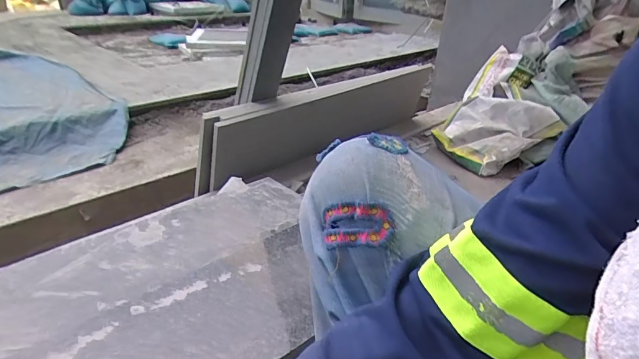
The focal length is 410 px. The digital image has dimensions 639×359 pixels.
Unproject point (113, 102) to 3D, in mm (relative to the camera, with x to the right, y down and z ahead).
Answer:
(-824, -307, 1625)

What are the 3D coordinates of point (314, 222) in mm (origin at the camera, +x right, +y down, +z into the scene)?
(-5, 38, 360)

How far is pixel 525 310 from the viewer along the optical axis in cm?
22.7

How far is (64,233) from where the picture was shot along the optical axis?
1177mm

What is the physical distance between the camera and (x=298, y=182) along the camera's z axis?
1265 mm

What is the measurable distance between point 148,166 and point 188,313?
1.03 meters

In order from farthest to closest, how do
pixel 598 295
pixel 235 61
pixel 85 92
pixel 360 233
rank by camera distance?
pixel 235 61 > pixel 85 92 > pixel 360 233 > pixel 598 295

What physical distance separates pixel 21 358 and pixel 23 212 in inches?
35.31

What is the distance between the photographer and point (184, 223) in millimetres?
713

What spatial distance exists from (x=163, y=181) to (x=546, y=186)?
52.28 inches

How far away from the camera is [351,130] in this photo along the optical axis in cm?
154.3

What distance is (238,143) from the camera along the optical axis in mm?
1188

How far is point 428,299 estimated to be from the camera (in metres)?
0.26

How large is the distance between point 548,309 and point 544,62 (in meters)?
1.51

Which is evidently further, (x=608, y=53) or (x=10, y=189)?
(x=608, y=53)

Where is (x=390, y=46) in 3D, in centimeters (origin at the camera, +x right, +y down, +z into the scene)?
(46.7, -87.1, 266.8)

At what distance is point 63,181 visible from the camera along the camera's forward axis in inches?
52.07

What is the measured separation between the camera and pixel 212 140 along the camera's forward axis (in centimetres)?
113.0

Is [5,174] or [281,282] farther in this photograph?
[5,174]

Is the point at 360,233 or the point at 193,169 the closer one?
the point at 360,233

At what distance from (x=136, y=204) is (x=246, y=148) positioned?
0.42m

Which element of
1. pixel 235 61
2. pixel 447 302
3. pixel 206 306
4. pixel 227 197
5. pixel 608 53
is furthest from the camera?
pixel 235 61

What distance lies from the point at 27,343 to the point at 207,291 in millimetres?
211
